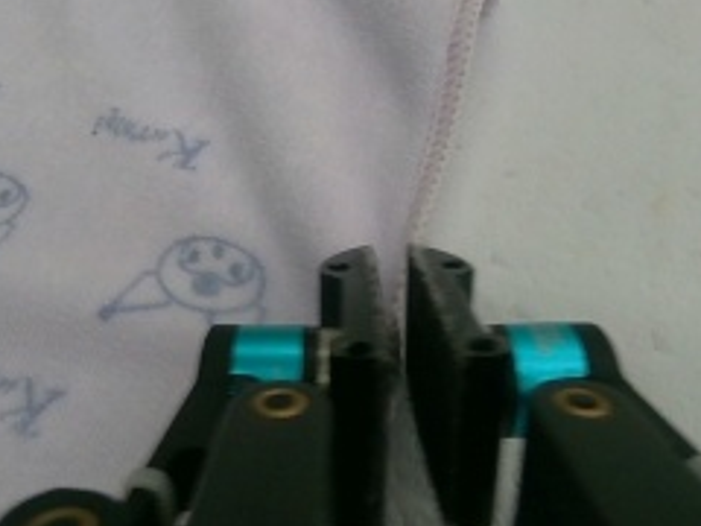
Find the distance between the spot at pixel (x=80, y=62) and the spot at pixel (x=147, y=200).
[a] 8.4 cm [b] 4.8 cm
b
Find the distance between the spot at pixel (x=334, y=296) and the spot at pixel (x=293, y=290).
2.5 cm
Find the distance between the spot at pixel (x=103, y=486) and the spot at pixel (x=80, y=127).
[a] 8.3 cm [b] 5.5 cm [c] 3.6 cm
a
